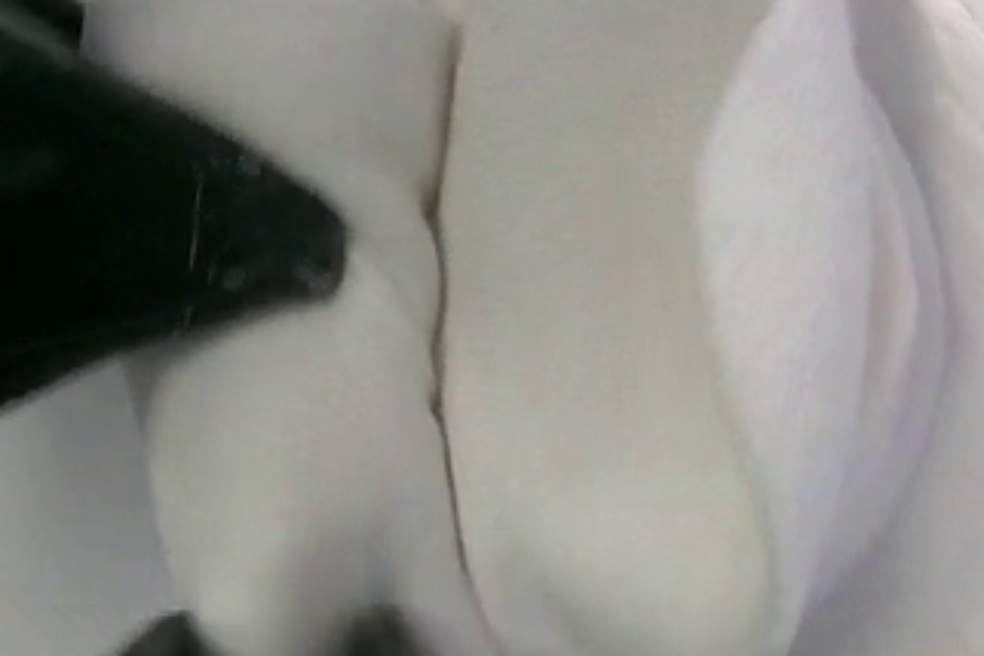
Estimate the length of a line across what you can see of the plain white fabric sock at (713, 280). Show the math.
Physical span: about 5.1 cm
Opposite edges: (449, 280), (936, 280)
Span in the image = 936 - 449 = 487 px
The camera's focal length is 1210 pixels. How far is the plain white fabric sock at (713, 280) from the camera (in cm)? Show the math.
Distance from the camera = focal length * physical span / span in the image = 1210 * 5.1 / 487 = 12.7 cm
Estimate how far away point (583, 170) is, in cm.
12.7
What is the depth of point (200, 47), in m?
0.131
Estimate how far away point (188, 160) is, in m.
0.124
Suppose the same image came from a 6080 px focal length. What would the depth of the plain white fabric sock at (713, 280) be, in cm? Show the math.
Distance from the camera = focal length * physical span / span in the image = 6080 * 5.1 / 487 = 63.7 cm
